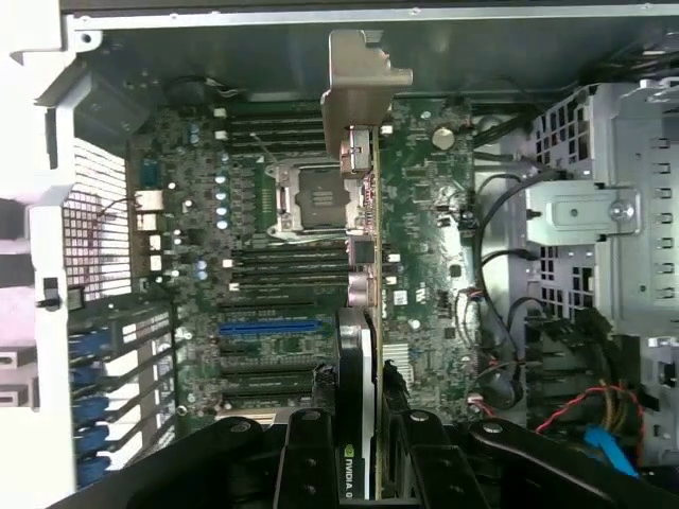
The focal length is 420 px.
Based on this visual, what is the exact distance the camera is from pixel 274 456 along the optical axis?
0.096 m

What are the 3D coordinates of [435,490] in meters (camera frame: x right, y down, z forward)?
(0.017, 0.041, 0.074)

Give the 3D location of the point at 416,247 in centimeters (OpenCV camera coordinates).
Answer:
(7.2, -1.1, 39.0)

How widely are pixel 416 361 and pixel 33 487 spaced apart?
386 mm

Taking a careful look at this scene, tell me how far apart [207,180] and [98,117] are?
0.113m

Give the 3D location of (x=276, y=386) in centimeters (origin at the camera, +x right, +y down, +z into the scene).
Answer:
(-5.8, 11.8, 38.8)

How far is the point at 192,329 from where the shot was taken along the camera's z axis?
0.385 m

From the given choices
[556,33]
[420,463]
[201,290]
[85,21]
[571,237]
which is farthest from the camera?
[201,290]

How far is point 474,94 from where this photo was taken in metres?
0.385

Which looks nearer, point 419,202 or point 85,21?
point 85,21

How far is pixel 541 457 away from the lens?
0.087 meters

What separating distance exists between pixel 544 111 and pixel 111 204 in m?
0.381

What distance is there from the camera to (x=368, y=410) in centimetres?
13.3

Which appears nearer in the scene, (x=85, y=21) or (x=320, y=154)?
(x=85, y=21)

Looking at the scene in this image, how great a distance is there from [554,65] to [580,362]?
23.4 cm

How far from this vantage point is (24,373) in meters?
0.391

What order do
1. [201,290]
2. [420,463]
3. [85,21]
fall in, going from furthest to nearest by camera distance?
[201,290], [85,21], [420,463]

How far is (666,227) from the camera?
1.030ft

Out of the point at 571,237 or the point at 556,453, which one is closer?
the point at 556,453

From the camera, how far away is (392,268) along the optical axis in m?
0.381

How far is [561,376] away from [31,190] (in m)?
0.500

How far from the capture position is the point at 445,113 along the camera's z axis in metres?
0.389

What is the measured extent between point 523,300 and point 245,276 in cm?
25.1
